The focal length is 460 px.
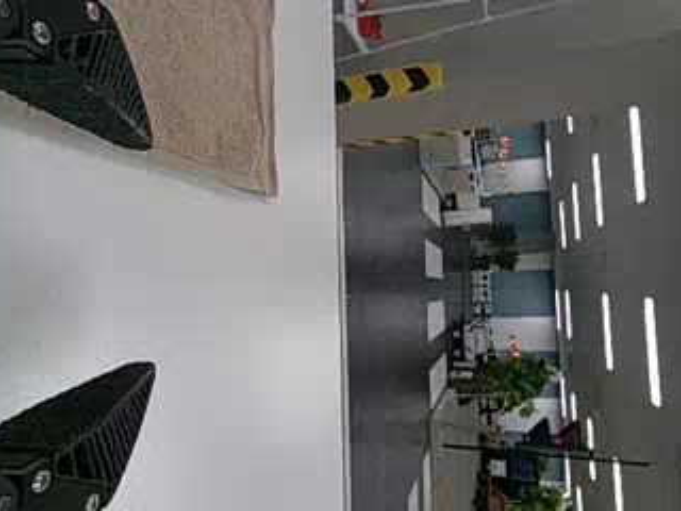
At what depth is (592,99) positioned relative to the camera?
236.2 centimetres

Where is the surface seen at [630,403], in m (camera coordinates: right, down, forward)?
(4.044, 2.063, 6.470)

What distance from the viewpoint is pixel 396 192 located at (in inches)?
201.66

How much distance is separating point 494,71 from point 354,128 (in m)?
0.900

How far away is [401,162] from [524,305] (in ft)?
26.209

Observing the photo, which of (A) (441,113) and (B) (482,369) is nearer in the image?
(A) (441,113)

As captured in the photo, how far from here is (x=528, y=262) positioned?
11902 mm

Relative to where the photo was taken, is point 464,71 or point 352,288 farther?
point 352,288

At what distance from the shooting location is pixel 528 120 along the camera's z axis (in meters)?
2.615

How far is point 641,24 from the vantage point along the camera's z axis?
5.937 ft

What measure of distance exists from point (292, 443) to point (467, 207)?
8.989 meters

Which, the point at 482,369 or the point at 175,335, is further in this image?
the point at 482,369

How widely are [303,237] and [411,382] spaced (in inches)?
200.05

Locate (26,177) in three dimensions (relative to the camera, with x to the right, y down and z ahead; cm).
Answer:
(-16.2, -4.0, 23.4)

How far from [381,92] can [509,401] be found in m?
7.549

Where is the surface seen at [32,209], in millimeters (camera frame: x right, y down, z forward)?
(-160, -24, 236)

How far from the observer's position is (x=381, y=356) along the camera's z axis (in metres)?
4.155

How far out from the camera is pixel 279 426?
45.6cm

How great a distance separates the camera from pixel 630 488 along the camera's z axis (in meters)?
6.622

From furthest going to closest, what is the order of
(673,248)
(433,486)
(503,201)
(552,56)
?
(503,201)
(433,486)
(673,248)
(552,56)

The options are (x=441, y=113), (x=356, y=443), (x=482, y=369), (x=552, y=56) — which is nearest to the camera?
(x=552, y=56)

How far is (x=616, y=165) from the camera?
6.839m

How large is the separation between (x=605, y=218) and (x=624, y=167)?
4.596 feet
